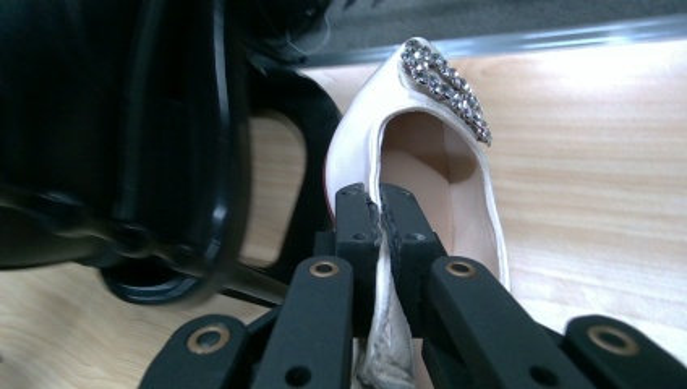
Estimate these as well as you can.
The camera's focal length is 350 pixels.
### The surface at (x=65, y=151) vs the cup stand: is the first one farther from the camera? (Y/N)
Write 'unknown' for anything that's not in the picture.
unknown

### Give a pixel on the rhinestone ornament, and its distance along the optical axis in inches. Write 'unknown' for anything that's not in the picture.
(x=446, y=86), 6 inches

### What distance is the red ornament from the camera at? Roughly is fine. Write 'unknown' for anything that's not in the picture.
unknown

